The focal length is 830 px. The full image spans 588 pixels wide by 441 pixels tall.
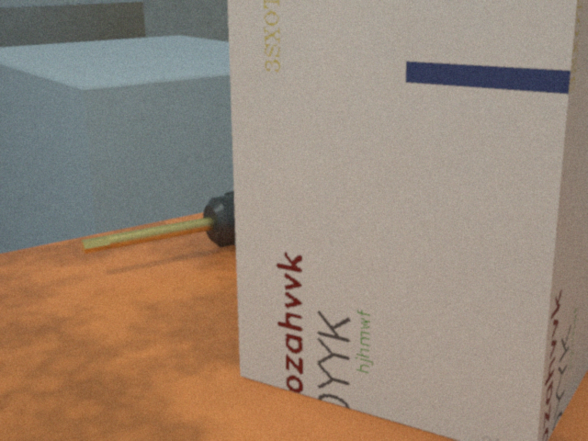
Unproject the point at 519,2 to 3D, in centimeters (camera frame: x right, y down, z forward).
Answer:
(4.7, -4.6, 17.3)

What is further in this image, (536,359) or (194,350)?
(194,350)

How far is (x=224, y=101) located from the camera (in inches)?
51.82

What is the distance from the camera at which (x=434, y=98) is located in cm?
18.8

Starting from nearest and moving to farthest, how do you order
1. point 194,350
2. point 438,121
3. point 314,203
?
point 438,121, point 314,203, point 194,350

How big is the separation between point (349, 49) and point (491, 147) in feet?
0.14

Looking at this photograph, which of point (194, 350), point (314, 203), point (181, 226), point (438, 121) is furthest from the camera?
point (181, 226)

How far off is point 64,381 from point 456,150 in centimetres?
13.3

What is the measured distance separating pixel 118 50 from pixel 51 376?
1488mm

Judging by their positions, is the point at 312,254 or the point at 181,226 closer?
the point at 312,254

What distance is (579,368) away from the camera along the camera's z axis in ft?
0.76

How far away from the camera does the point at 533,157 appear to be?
180mm

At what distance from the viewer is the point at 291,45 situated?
0.670ft

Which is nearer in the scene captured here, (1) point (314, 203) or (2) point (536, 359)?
(2) point (536, 359)

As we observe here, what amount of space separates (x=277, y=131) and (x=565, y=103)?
0.07m

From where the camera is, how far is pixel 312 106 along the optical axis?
206 mm

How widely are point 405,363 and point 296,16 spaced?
9.1cm

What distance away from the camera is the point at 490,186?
18.7cm

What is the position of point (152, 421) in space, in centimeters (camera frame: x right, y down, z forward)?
(-3.8, 5.4, 22.1)

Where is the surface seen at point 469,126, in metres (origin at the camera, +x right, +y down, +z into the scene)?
(0.039, -0.021, 0.186)

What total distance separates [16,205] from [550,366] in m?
1.49

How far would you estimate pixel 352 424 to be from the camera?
8.61 inches

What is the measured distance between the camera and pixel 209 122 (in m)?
1.31
